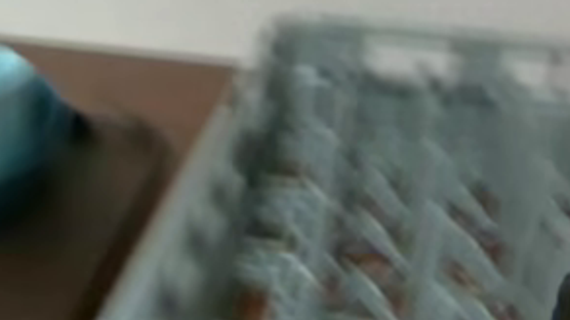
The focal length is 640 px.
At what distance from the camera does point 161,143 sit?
0.48m

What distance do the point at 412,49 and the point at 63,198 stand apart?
273 mm

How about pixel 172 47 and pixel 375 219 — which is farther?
pixel 172 47

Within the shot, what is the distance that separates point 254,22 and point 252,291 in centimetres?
32.8

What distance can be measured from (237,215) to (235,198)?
0.01 metres

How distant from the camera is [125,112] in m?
0.53

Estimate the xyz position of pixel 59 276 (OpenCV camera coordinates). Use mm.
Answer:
(-130, 67, 360)

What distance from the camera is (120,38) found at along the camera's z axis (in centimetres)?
64.1

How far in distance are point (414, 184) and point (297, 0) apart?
0.23m

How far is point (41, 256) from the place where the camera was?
37.1cm

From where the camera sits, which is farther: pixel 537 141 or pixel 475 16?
pixel 475 16

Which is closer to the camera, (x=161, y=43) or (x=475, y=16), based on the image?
(x=475, y=16)

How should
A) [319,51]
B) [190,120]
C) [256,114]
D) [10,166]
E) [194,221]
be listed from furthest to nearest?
[190,120] > [319,51] > [256,114] > [10,166] > [194,221]

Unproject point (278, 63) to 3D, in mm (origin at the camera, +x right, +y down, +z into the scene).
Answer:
(-6, -71, 461)

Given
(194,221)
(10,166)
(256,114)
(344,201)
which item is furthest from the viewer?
(344,201)

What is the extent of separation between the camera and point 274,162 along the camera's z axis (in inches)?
18.34

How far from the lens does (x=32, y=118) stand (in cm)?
41.8

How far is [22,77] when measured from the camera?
15.12 inches

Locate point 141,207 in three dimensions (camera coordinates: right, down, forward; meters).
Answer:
(-0.096, 0.031, 0.418)

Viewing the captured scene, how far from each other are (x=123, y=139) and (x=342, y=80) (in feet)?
0.58

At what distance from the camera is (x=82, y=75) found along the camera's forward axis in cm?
58.8

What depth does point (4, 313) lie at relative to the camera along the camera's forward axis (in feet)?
1.09

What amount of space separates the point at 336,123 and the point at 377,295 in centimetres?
12.6
